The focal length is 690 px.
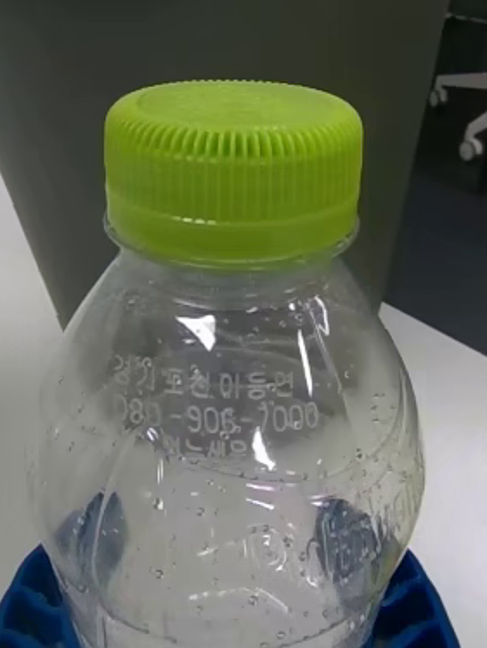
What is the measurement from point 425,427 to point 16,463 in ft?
0.66

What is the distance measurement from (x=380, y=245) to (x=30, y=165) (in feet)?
0.46

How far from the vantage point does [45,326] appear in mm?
409

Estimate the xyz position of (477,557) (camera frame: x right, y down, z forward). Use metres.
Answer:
(0.096, 0.096, 0.282)

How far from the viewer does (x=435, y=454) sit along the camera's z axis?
0.32 meters

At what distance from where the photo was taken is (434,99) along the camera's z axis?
2.41 m

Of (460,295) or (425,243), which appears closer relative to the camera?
(460,295)

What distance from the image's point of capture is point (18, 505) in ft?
1.02

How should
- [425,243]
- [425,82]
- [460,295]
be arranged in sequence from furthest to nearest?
[425,243], [460,295], [425,82]

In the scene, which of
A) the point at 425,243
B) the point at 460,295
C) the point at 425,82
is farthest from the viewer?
the point at 425,243

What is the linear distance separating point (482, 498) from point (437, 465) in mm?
24

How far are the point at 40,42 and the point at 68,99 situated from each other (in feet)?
0.06

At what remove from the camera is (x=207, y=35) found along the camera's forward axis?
0.597 feet

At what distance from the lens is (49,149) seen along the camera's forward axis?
219 millimetres

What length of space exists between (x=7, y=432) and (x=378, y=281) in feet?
0.65

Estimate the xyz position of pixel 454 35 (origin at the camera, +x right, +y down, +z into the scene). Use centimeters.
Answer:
(91.9, -125.8, 296.8)

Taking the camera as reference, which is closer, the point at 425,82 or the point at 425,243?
the point at 425,82

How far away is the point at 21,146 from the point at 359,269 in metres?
0.14

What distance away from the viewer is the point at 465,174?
2025mm

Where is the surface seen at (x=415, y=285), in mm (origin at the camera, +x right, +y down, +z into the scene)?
(407, -93, 1632)

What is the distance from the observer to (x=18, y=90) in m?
0.21

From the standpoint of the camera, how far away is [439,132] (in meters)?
2.25
